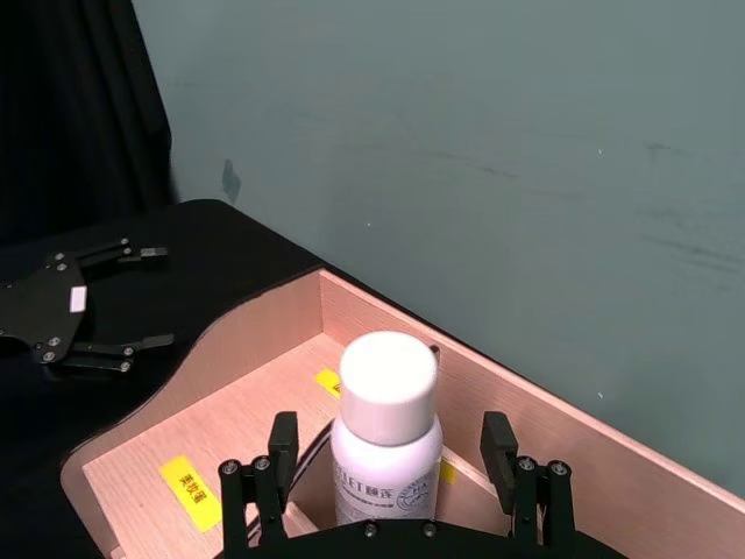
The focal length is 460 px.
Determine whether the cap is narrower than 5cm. Yep.
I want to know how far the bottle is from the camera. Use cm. 15.7cm.
